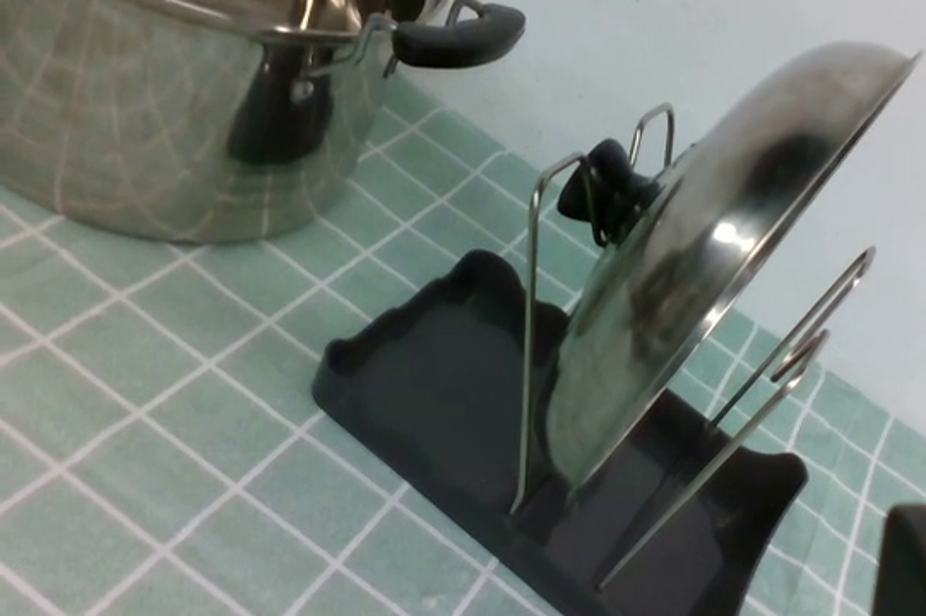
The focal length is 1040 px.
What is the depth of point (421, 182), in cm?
58.8
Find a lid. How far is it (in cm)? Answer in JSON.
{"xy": [719, 266], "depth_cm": 31.0}
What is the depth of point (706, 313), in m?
0.311
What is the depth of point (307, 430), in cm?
42.9
